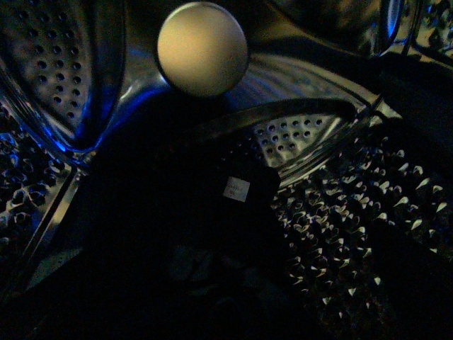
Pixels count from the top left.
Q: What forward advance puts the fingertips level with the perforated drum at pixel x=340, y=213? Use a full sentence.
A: The forward distance from the fingertips along the gripper's axis to the perforated drum at pixel x=340, y=213 is 22.8 centimeters.
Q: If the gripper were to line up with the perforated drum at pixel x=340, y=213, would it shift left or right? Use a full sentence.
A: Horizontally, the perforated drum at pixel x=340, y=213 is offset from the gripper to the right.
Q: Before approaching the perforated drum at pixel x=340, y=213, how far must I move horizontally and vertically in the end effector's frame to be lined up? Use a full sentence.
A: The in-plane displacement from the gripper axis to the perforated drum at pixel x=340, y=213 amounts to 14.6 centimeters to the right and 17.3 centimeters down.
